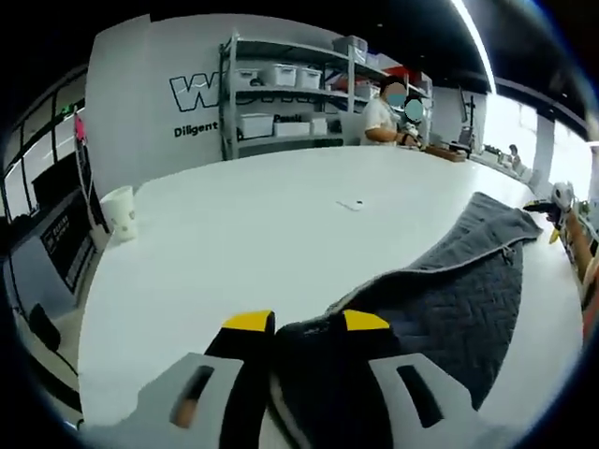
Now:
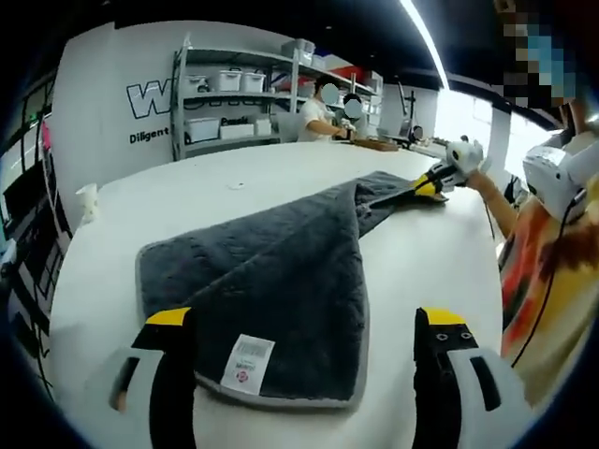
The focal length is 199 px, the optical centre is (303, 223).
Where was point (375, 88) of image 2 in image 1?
[426, 90]
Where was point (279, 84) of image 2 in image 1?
[334, 82]
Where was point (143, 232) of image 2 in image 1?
[231, 292]
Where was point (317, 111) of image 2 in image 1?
[384, 113]
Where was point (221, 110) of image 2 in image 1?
[273, 107]
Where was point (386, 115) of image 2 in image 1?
[437, 119]
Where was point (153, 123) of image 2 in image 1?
[201, 116]
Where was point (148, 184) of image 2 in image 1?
[208, 188]
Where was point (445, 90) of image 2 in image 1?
[492, 94]
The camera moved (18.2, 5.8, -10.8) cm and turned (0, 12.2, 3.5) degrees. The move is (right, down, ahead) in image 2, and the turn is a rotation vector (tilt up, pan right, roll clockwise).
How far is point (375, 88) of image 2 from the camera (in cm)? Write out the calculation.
Same point in image 1: (426, 90)
Lens distortion: too large to triangulate
Depth by eye: about 390.5 cm
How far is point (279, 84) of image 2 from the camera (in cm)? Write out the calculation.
Same point in image 1: (334, 82)
Lens distortion: too large to triangulate
Depth by eye: about 264.4 cm
